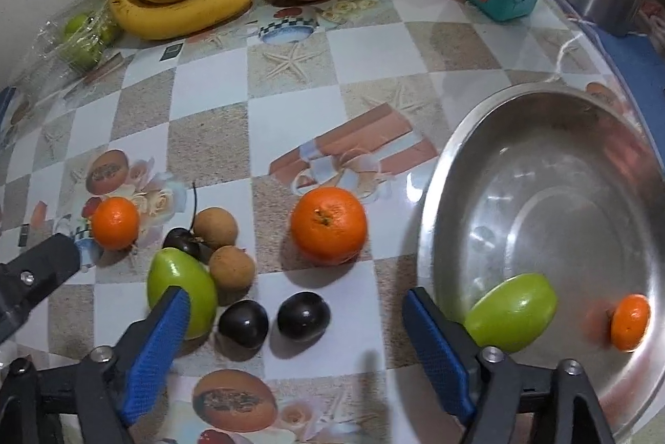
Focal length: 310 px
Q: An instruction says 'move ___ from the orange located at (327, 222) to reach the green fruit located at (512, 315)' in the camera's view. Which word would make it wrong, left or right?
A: left
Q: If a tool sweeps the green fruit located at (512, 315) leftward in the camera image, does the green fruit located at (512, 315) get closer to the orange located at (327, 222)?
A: yes
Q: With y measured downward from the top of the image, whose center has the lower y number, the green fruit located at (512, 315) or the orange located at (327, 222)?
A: the orange
